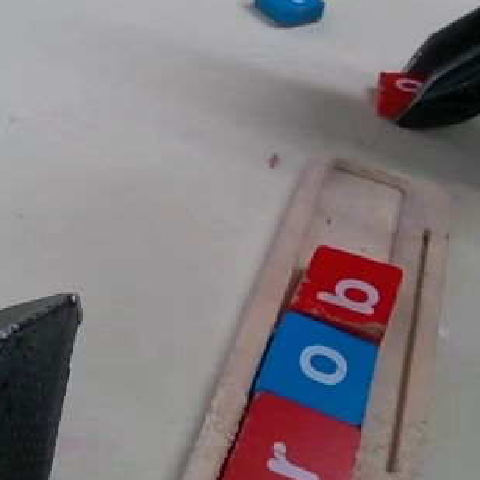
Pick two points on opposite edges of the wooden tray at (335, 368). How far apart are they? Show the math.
Physical span ≈ 6.1 cm
Opposite edges: (237, 332), (429, 403)
Apparent span = √((429 − 237)² + (403 − 332)²) = 205 px
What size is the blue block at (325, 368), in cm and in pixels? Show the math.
Physical span ≈ 3.1 cm
Opposite edges: (269, 350), (370, 383)
Apparent span = √((370 − 269)² + (383 − 350)²) = 106 px
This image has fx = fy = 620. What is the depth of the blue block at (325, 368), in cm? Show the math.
Distance from the camera = focal length × physical span ÷ apparent span = 620 × 3.1 ÷ 106 = 18.1 cm
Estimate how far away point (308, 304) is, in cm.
19.7
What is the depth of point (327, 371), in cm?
18.2
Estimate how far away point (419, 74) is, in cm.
30.0
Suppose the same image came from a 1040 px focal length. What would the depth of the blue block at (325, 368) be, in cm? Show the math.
Distance from the camera = focal length × physical span ÷ apparent span = 1040 × 3.1 ÷ 106 = 30.4 cm
